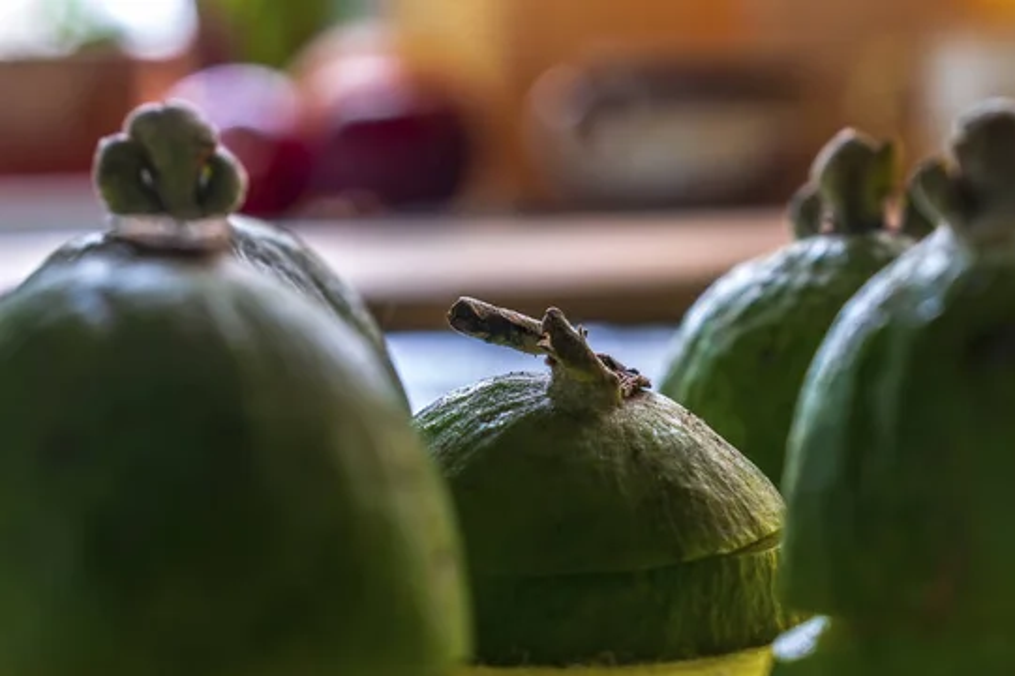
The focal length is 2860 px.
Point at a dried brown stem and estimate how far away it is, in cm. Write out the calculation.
Pixel: (554, 344)
Endpoints: (454, 303), (636, 393)
Size in pixels = sqrt((636 - 454)^2 + (393 - 303)^2) = 203 px
Physical size ≈ 1.9 cm
Depth = focal length * physical size / size in pixels = 2860 * 1.9 / 203 = 26.8 cm
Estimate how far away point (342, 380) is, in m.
0.217
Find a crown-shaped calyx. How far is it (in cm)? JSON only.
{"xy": [1002, 169], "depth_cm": 23.1}
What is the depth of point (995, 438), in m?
0.225
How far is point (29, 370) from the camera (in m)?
0.216
